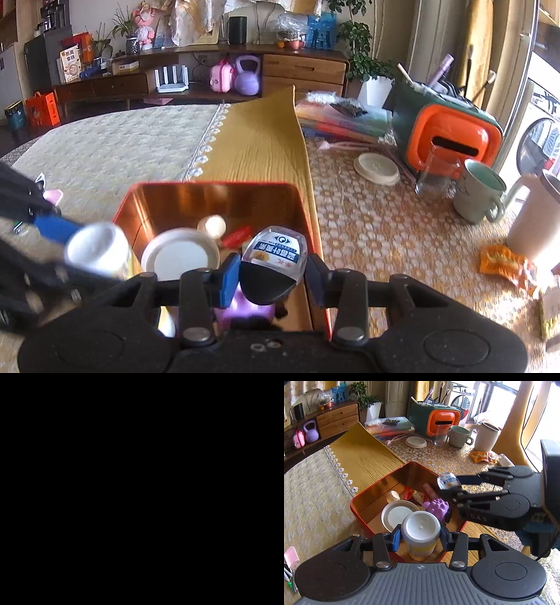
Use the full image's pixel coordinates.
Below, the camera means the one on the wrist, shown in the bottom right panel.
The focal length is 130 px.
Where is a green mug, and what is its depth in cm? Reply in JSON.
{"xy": [458, 436], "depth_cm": 45.8}
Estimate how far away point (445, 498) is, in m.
0.205
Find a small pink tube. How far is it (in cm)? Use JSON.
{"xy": [430, 489], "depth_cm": 30.5}
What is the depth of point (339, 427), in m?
1.119
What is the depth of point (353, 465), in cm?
36.0
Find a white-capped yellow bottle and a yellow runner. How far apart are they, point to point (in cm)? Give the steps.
White-capped yellow bottle: at (422, 534), depth ≈ 13.2 cm
Yellow runner: at (360, 453), depth ≈ 39.9 cm
Gap in the image plane ≈ 28.4 cm
Depth gap = 39.9 − 13.2 = 26.7 cm
Total distance = √(gap in the image plane² + depth gap²) = √(28.4² + 26.7²) = 39.0 cm
